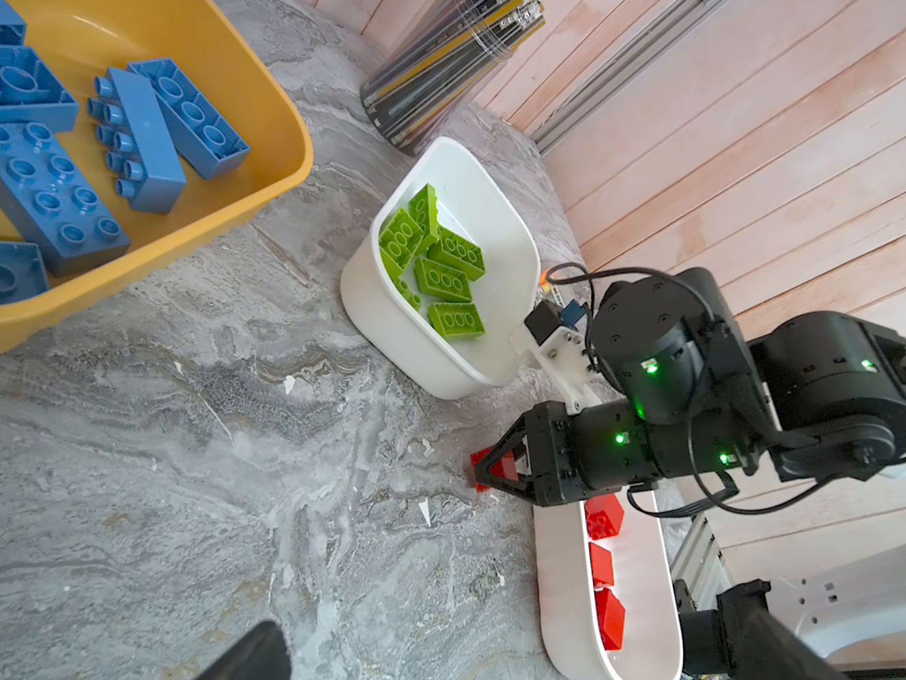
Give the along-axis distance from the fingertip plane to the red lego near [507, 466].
Roughly 25.9 centimeters.
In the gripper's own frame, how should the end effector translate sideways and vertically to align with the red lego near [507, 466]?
Right: 0.1 centimeters, down: 15.2 centimeters.
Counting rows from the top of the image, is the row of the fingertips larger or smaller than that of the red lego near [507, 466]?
Larger.
